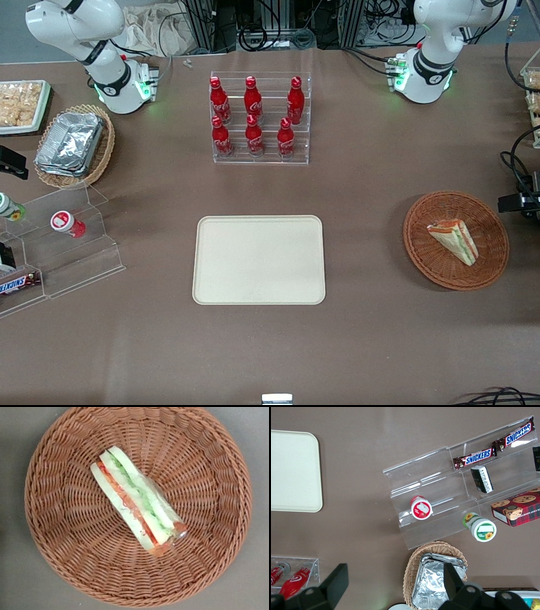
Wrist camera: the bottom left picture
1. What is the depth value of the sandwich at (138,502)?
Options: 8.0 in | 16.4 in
16.4 in
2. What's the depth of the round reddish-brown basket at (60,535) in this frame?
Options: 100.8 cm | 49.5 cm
49.5 cm
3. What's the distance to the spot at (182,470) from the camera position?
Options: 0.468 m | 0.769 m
0.468 m
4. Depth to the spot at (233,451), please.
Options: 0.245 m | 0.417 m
0.417 m
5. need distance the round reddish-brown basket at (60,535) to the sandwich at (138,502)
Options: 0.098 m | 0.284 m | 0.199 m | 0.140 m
0.140 m
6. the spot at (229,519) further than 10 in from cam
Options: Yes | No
Yes
